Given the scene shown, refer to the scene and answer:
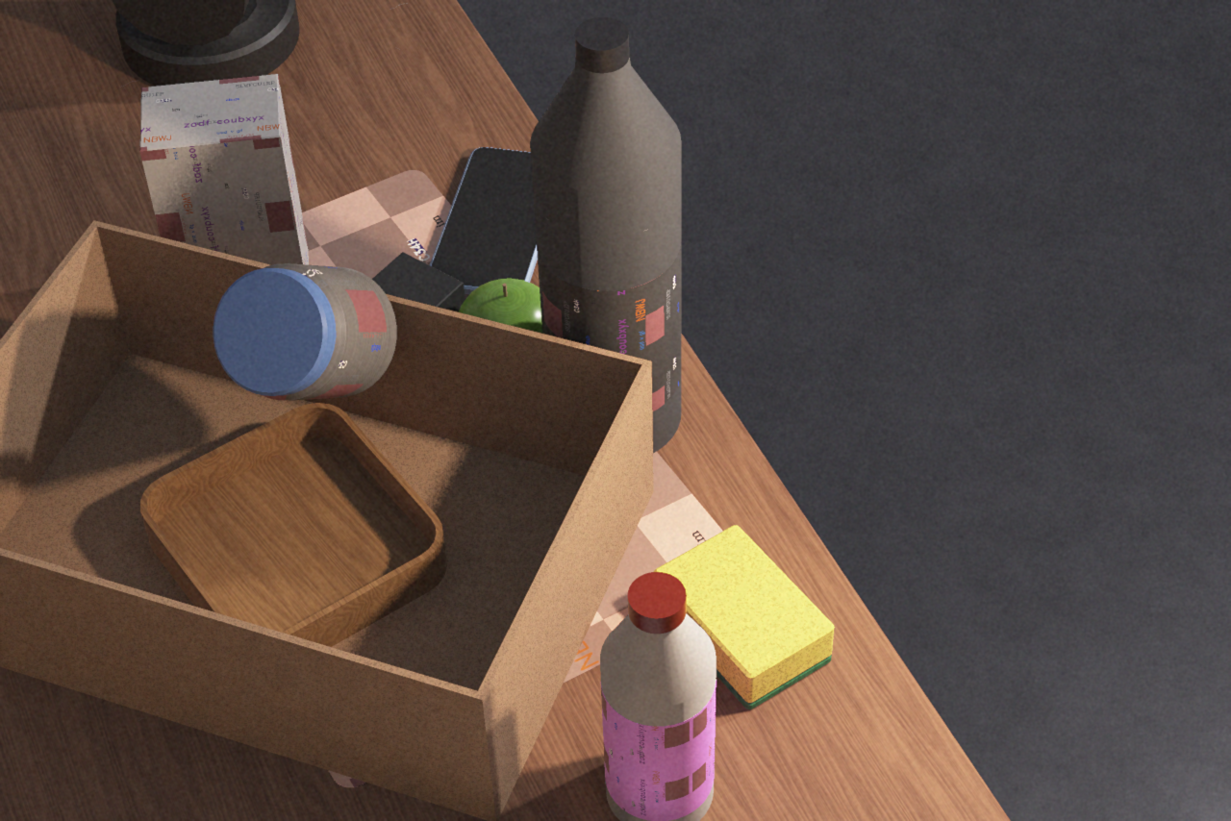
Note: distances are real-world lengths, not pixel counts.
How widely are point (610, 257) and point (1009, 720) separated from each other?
43.82 inches

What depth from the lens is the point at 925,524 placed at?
240.6cm

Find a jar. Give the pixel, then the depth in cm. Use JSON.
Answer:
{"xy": [305, 332], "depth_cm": 125.3}

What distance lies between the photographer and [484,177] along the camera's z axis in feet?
5.209

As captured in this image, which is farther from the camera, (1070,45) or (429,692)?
(1070,45)

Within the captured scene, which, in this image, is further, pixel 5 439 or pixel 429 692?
pixel 5 439

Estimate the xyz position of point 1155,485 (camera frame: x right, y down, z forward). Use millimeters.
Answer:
(603, 83, 2437)

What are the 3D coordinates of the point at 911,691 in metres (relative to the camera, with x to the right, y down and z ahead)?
(0.174, 0.165, 1.283)

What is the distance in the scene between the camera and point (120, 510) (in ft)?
4.551

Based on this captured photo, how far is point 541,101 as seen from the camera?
2.915 meters

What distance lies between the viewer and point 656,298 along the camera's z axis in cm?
131.3

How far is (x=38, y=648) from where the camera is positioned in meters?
1.275

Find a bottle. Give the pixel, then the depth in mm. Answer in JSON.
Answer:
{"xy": [658, 707], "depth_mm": 1129}

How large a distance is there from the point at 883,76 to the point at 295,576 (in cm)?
177.3

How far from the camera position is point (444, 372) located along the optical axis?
4.508 ft

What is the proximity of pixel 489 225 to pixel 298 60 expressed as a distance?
0.257 meters

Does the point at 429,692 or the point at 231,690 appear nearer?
the point at 429,692

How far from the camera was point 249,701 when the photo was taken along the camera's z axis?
1.230m

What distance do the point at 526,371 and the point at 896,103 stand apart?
1654 millimetres
